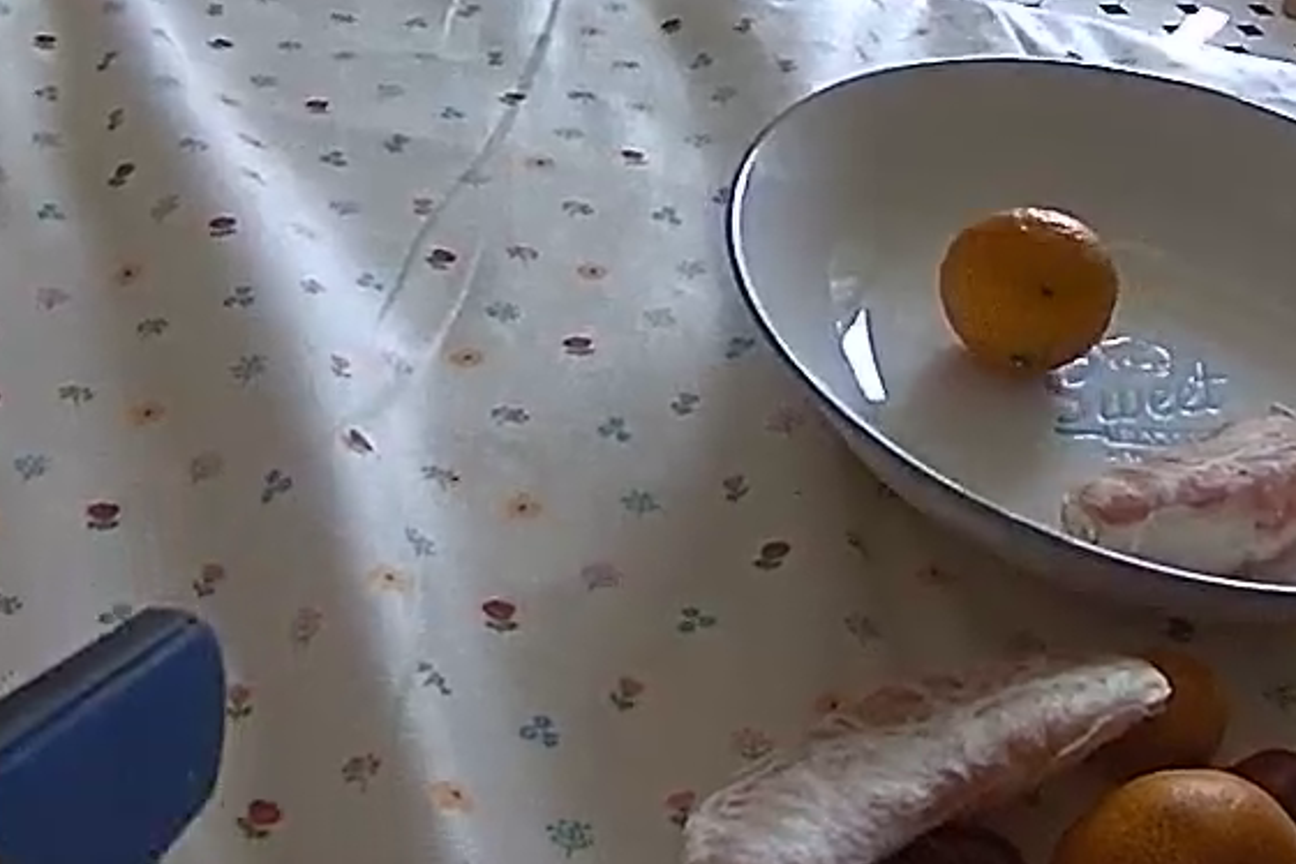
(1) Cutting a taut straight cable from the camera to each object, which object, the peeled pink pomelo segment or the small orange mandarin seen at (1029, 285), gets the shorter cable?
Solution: The peeled pink pomelo segment.
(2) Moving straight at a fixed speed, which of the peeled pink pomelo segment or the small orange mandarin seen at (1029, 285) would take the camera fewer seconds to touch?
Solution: The peeled pink pomelo segment.
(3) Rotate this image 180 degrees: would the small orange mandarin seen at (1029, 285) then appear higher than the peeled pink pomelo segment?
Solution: No.
